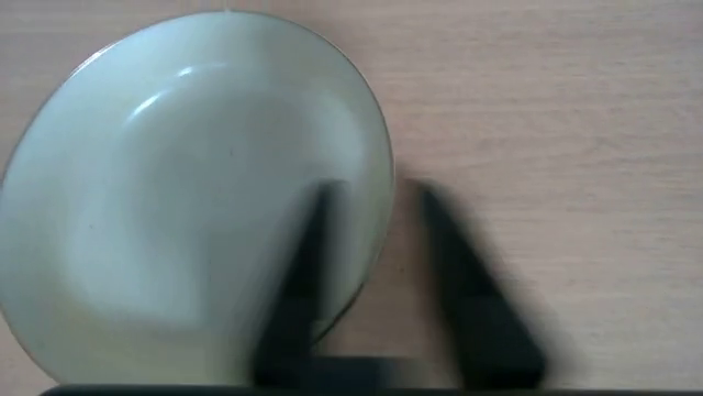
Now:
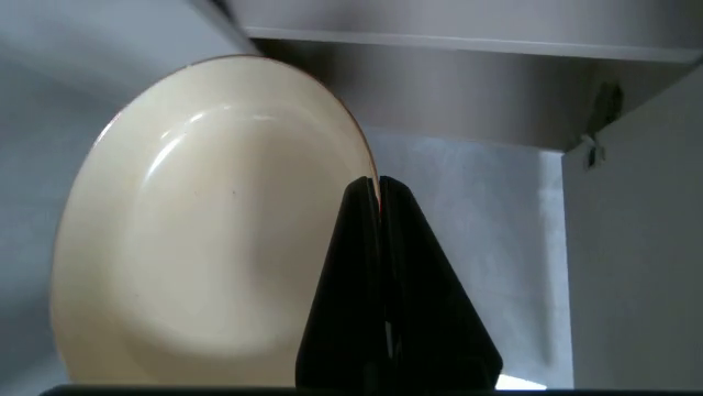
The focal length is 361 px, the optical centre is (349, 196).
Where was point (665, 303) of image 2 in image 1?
out of view
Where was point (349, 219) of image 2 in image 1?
on the gripper
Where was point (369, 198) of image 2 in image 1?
on the gripper
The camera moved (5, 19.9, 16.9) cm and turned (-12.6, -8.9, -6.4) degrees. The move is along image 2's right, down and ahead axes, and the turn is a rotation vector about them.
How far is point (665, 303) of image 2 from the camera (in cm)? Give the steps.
Match in image 1: out of view, so can't triangulate
Estimated depth ≈ 26.3 cm
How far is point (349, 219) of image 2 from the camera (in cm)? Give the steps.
Match in image 1: it moves with the camera, so can't triangulate
Estimated depth ≈ 10.2 cm
